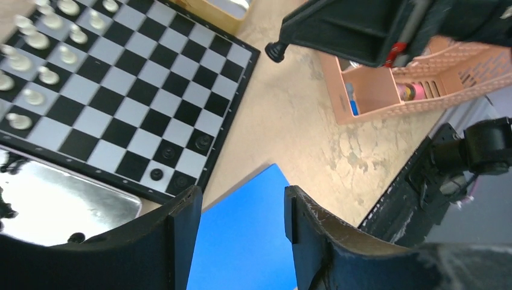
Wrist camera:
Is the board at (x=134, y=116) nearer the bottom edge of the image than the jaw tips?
no
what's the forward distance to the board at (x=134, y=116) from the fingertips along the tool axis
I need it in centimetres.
17.2 cm
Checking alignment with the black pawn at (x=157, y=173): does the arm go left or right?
left
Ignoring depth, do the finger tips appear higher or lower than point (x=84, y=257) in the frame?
higher
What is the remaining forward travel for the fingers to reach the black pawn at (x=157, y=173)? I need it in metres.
0.113 m
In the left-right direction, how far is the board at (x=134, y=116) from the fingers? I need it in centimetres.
15.3 cm left
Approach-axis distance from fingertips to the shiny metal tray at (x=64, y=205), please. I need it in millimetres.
68 mm
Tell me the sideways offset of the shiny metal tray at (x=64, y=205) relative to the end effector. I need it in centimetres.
21.5 cm left
